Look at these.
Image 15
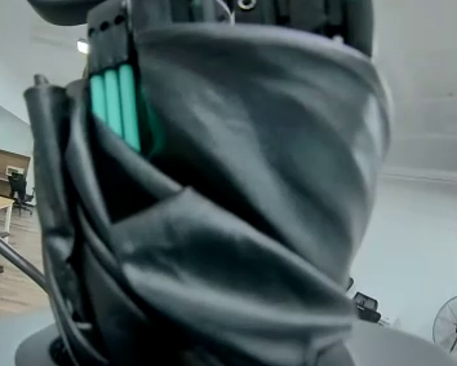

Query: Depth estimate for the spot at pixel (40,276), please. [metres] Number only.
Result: 0.13
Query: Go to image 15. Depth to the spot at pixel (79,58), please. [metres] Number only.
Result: 2.54
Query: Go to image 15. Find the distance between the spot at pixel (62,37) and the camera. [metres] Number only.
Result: 1.96
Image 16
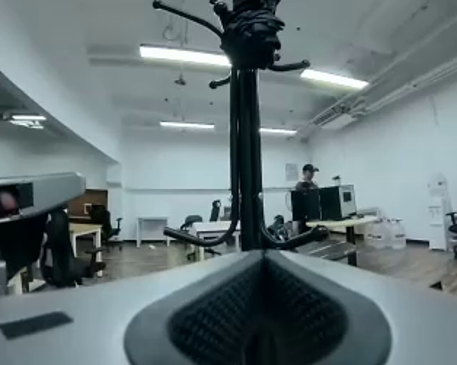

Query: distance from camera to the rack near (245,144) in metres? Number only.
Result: 0.34
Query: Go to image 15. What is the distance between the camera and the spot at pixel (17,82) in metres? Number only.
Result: 1.93
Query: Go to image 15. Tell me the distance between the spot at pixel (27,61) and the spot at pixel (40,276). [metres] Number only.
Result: 4.31
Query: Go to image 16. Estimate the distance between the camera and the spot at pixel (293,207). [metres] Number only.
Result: 3.44
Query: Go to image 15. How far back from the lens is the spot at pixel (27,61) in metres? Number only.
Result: 1.96
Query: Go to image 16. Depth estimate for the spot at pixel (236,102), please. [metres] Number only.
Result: 0.35
